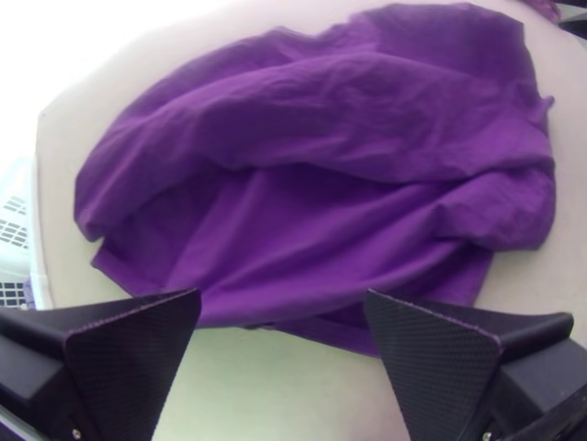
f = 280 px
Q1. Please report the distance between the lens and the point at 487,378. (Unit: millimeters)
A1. ~42 mm

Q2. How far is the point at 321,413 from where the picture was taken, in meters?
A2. ~0.199 m

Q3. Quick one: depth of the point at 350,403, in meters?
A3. ~0.200 m

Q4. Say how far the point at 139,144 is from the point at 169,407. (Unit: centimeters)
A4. ~24.6 cm

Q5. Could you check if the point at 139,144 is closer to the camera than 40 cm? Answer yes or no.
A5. yes

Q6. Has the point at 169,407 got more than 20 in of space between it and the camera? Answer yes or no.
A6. no

